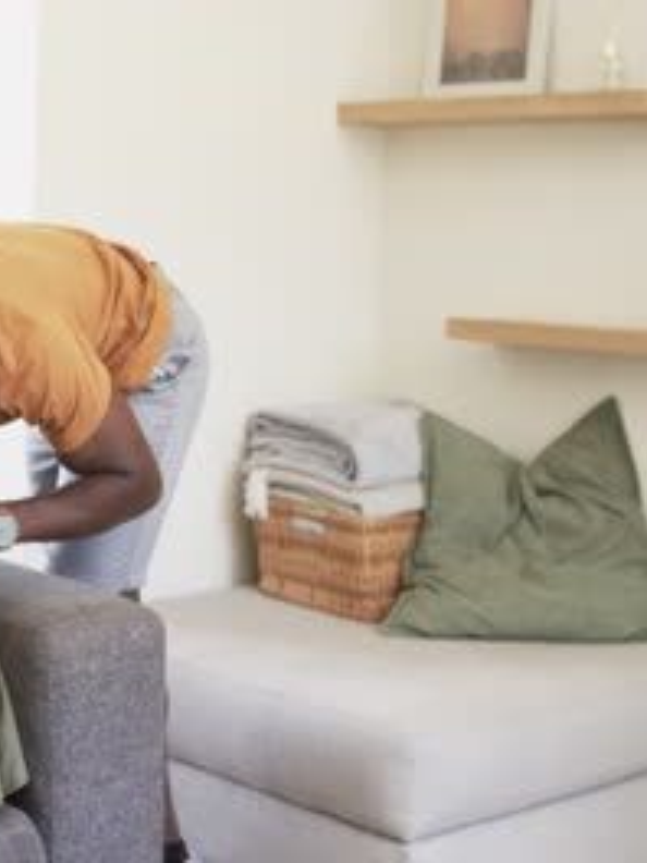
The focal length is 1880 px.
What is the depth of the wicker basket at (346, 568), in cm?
368.4
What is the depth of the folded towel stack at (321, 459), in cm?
371.9
